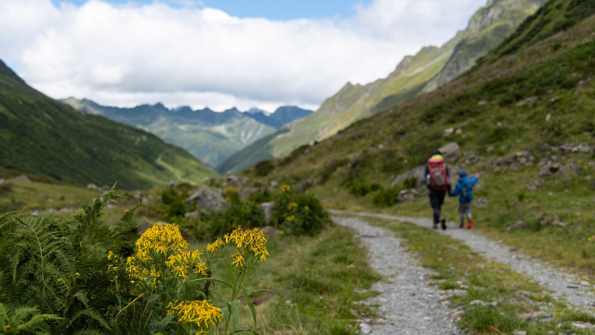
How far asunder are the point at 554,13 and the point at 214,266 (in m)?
75.4

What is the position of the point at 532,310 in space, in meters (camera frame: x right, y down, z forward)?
(3.56, 2.17, 4.88)

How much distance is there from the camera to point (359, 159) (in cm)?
3136

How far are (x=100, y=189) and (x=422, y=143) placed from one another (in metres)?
57.3

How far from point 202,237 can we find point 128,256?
40.5ft

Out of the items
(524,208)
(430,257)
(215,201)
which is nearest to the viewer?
(430,257)

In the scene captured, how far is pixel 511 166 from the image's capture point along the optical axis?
18.4 m

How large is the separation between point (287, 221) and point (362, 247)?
4120 millimetres

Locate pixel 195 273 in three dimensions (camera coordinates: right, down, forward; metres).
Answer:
(-0.73, 0.76, 2.30)

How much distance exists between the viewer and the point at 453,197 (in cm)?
1933

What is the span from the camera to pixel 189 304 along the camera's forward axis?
6.39 feet

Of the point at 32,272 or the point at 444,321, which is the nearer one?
the point at 32,272

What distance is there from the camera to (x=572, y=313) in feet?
15.0

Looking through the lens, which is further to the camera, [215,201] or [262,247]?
[215,201]

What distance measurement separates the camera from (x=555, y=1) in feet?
213

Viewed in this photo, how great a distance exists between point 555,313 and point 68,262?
607 centimetres

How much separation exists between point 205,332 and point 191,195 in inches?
817

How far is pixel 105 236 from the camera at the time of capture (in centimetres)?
298

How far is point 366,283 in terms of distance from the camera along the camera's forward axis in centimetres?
741

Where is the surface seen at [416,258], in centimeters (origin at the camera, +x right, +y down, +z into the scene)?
(351, 269, 947)

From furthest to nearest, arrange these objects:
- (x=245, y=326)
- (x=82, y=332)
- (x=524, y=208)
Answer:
1. (x=524, y=208)
2. (x=245, y=326)
3. (x=82, y=332)

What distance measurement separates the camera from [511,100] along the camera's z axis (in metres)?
25.9

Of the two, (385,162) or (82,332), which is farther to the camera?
(385,162)
